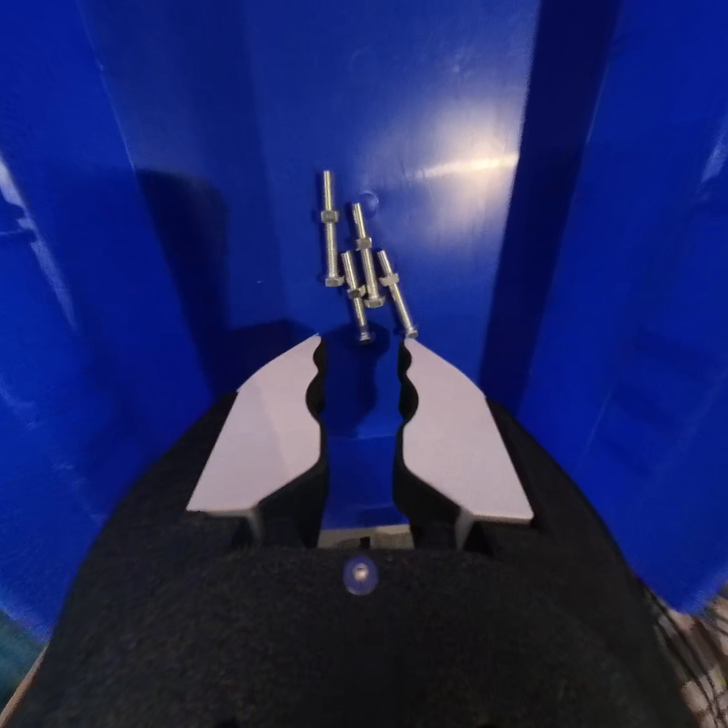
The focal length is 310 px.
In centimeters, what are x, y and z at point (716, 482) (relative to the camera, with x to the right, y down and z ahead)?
(11.0, 3.7, 9.5)

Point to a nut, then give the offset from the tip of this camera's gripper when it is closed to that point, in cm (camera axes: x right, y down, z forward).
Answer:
(389, 280), offset (1.2, -2.7, -0.9)

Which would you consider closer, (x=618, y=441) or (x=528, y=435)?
(x=528, y=435)

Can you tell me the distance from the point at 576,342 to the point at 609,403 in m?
0.03

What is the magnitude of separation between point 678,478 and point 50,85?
23.4cm

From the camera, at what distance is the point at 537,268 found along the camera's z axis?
147 mm

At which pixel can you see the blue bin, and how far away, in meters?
(138, 197), 0.121 meters

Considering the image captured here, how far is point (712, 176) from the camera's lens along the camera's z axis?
8.8 cm

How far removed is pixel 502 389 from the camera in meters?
0.18

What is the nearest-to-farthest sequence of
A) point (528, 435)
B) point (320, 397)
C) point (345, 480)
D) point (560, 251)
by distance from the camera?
point (528, 435), point (320, 397), point (560, 251), point (345, 480)

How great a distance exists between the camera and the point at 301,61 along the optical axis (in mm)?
108

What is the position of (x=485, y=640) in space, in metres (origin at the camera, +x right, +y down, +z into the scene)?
(0.017, 0.039, 0.043)

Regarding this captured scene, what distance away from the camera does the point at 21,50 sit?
0.267 ft

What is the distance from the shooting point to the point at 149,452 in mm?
126

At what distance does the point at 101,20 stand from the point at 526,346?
0.698 feet

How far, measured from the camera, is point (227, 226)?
5.13 inches

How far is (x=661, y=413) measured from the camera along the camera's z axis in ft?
0.36

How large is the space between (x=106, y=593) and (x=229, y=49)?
155mm
